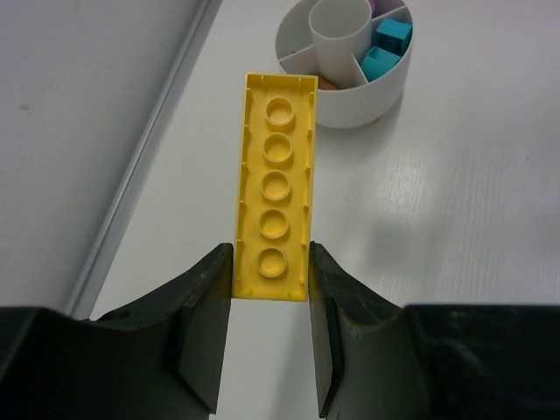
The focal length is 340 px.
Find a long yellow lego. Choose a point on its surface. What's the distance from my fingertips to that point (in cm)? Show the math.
Where the fingertips would meet: pixel (268, 252), depth ≈ 14.9 cm
Long yellow lego: pixel (273, 231), depth ≈ 14.3 cm
Ahead = object depth − fingertip depth = 14.3 − 14.9 = -0.6 cm
Right of the fingertips ≈ 0.2 cm
Down from the fingertips ≈ -0.9 cm
Straight-line distance = √(ahead² + right² + down²) = √((-0.6)² + 0.2² + (-0.9)²) = 1.1 cm
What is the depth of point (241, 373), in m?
0.364
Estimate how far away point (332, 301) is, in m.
0.085
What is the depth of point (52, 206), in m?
0.425
